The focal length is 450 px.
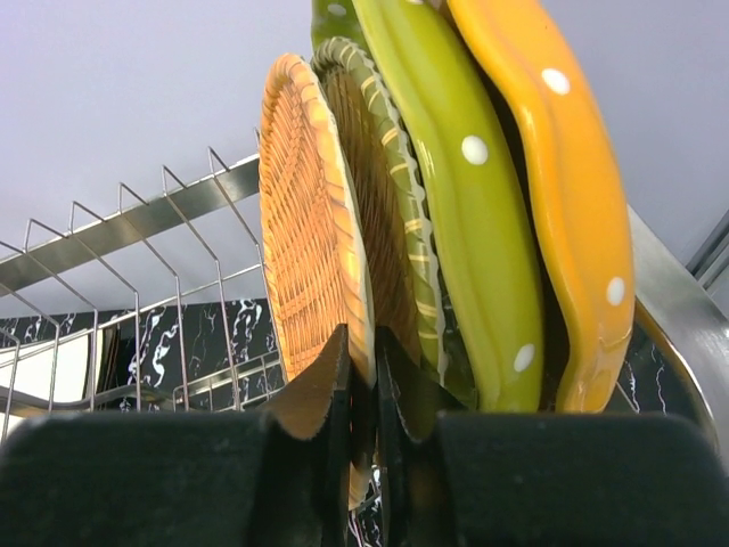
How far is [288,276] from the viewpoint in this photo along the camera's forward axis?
0.24m

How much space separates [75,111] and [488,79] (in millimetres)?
406

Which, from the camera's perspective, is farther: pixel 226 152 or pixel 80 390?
pixel 80 390

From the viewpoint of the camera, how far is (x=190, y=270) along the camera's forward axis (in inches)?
24.29

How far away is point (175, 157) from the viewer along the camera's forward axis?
424 mm

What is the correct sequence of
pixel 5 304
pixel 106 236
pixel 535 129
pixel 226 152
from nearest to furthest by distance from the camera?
pixel 535 129, pixel 106 236, pixel 226 152, pixel 5 304

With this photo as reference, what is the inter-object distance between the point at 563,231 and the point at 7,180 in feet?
1.84

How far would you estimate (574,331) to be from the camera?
0.10m

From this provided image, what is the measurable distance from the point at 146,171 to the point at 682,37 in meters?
0.47

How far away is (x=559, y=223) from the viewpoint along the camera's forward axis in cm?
9.3

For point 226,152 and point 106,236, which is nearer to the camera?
point 106,236

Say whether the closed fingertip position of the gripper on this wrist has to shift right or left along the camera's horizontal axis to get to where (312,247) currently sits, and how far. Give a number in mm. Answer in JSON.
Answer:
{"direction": "left", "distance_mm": 25}

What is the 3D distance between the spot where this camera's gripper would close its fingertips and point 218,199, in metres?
0.19

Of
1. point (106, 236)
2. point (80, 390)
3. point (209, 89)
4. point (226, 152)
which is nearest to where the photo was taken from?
point (106, 236)

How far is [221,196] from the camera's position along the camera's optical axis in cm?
29.1

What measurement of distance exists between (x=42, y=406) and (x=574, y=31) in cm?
49.4

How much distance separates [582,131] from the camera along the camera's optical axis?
93 mm

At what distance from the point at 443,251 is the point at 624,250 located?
41 mm

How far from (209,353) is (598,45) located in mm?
593

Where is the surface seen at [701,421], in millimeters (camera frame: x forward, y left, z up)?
(129, -97, -42)

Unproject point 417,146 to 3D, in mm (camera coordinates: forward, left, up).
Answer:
(94, -10, 28)

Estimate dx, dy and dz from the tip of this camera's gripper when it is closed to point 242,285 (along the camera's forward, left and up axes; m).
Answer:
(0.506, 0.185, 0.009)

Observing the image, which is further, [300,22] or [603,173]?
[300,22]

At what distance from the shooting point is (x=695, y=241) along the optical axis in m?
0.52

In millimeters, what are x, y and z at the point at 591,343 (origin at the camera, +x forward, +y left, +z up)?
(98, -49, -14)

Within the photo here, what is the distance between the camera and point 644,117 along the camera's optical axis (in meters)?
0.37

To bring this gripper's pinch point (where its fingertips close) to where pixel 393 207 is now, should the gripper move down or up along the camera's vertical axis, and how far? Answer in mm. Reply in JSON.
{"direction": "up", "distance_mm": 38}
